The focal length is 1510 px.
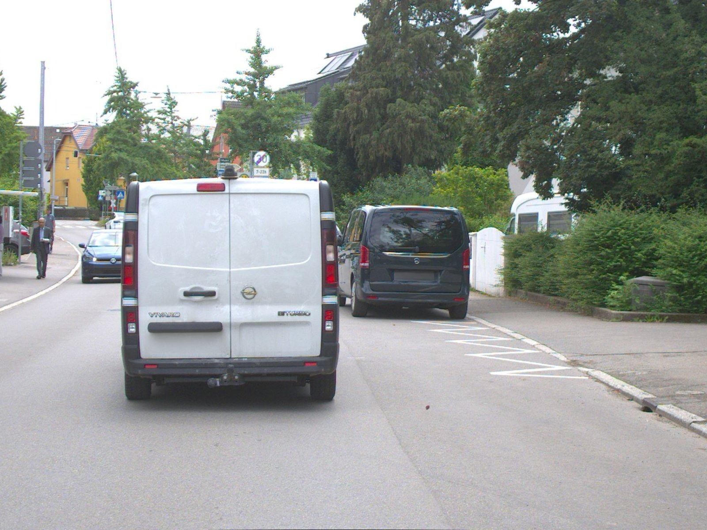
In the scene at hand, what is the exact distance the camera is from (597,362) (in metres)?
17.9

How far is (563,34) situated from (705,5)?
2.72 meters

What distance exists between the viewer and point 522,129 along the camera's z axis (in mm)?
30200

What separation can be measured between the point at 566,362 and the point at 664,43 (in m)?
12.6

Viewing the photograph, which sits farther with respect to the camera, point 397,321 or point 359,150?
point 359,150

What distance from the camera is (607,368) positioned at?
17.4 meters

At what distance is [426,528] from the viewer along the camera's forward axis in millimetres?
7775

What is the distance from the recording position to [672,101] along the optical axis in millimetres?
26725

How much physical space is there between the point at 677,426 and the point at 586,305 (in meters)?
12.3

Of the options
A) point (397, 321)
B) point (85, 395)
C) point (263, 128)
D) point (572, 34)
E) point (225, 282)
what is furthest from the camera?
point (263, 128)

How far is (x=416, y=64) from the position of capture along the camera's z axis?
58.8 meters

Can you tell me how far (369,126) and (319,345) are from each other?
47.8 meters

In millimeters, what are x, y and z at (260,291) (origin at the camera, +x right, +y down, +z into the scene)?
(-745, 208, 12166)

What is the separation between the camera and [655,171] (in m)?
26.2

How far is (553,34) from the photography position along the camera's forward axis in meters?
28.8

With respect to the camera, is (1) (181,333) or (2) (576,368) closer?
(1) (181,333)

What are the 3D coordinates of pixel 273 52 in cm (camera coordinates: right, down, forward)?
(-302, -796, 5706)

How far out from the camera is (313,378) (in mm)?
12101

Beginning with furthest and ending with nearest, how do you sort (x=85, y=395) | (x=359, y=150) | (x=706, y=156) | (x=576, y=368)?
(x=359, y=150) > (x=706, y=156) > (x=576, y=368) > (x=85, y=395)

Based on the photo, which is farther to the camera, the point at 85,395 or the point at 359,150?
the point at 359,150

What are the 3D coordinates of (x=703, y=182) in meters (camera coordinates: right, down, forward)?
(6.25, -1.47, 27.17)

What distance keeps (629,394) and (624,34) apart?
50.7ft

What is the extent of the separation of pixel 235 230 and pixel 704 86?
17.1m
